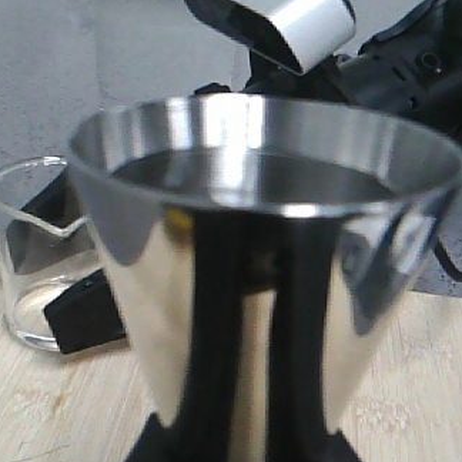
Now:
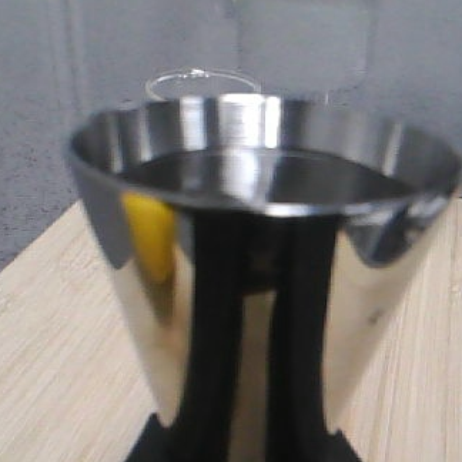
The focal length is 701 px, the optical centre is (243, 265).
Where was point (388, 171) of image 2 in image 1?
moved
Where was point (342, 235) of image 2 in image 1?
moved
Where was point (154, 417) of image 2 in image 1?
on the gripper
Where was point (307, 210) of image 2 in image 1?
moved
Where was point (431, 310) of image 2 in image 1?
hidden
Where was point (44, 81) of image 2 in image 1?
out of view
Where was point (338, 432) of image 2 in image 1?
on the gripper
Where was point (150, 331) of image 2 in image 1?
moved
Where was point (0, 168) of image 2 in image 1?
out of view
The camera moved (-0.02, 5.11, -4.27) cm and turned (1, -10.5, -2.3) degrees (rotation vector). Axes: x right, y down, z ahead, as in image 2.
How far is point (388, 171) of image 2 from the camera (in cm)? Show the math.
Same point in image 1: it moved, so can't triangulate
Depth ≈ 10.3 cm
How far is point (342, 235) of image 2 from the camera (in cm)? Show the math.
Same point in image 1: it moved, so can't triangulate
Depth ≈ 6.8 cm
